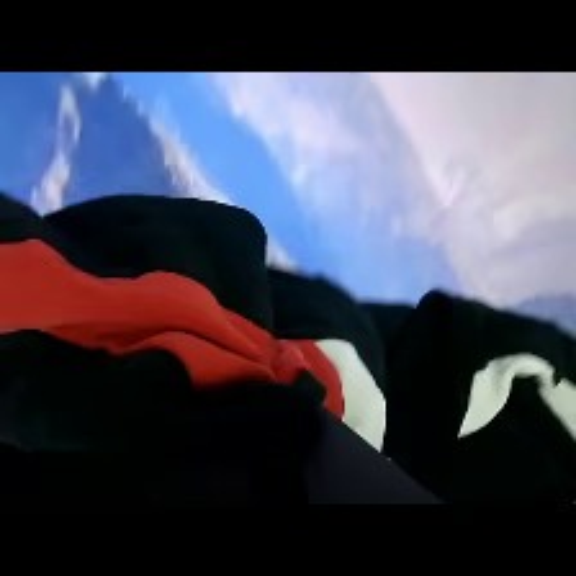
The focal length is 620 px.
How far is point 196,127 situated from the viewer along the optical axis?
394mm

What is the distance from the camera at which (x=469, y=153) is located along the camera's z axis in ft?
1.772

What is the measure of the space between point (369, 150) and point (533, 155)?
0.199 meters

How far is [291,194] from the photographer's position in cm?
43.6

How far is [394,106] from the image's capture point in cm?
49.2

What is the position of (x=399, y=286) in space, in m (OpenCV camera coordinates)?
(0.105, -0.010, 0.496)

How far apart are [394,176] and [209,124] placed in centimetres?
17.7

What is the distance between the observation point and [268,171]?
0.425 meters

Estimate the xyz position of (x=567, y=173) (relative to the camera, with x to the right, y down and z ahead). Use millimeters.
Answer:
(296, -125, 615)

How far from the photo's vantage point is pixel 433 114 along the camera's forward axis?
515 mm

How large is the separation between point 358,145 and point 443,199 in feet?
0.336

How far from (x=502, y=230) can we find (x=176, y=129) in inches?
13.40

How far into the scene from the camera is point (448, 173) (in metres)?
0.534

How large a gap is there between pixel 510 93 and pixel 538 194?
9.9 cm

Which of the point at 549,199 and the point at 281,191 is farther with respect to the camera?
the point at 549,199

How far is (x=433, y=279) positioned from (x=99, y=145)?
0.296m

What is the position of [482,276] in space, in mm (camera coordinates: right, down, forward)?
(194, -21, 563)

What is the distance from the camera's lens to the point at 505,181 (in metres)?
0.568

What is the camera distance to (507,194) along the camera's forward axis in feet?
1.876

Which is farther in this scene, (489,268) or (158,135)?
(489,268)
